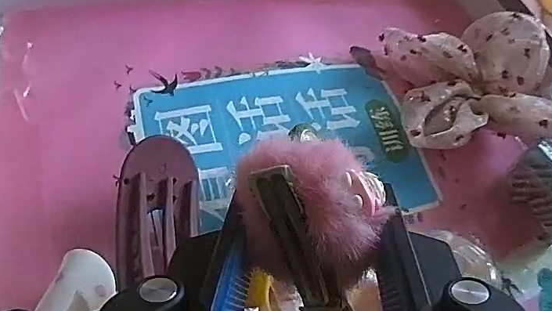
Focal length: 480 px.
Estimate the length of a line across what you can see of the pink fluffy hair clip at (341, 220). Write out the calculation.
Actual size ~ 3.2 cm
Edges: (265, 270), (384, 194)
Apparent size = sqrt((384 - 265)**2 + (270 - 194)**2) = 141 px
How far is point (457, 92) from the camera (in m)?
0.218
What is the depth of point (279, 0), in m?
0.269
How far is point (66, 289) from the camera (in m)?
0.118
